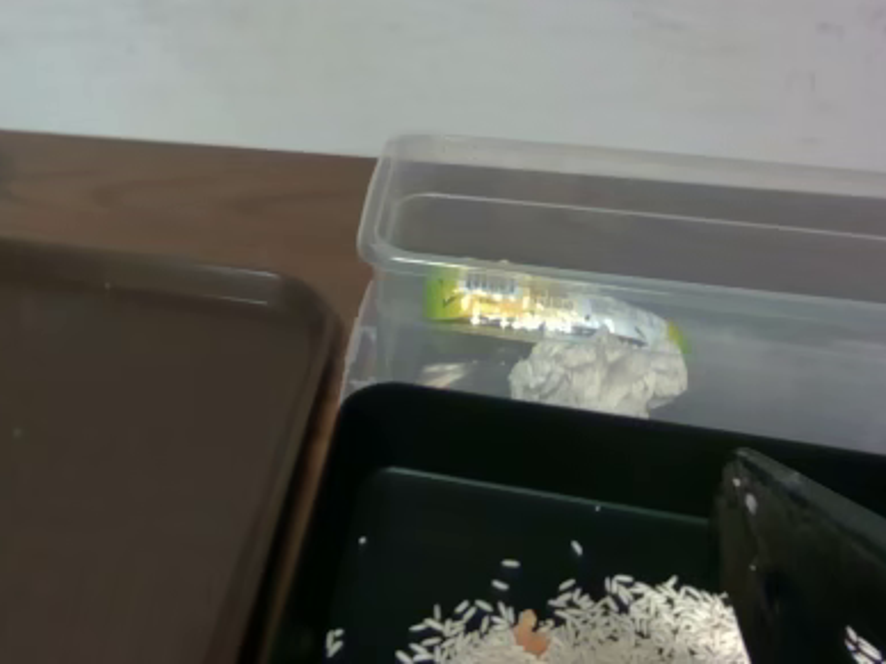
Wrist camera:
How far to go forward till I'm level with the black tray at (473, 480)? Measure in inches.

7.0 inches.

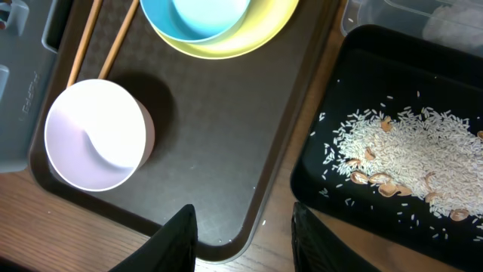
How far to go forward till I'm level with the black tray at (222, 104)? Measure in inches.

8.2 inches.

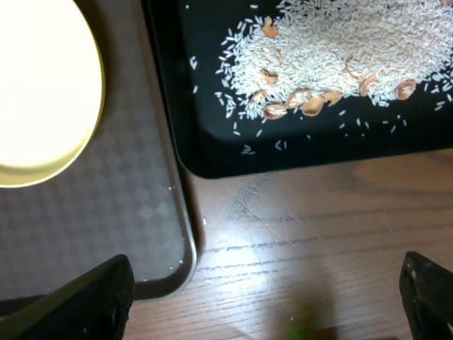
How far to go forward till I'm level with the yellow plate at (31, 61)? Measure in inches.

8.0 inches.

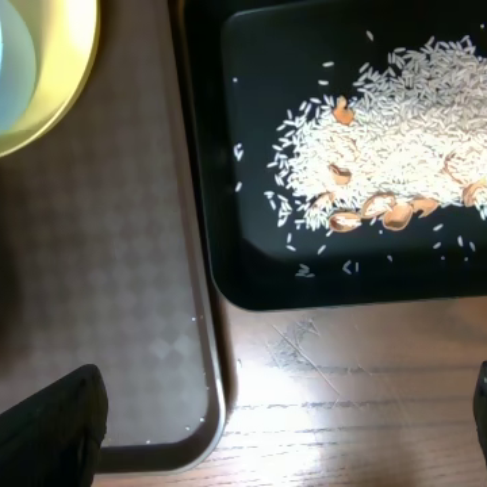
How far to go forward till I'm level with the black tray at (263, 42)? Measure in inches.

8.7 inches.

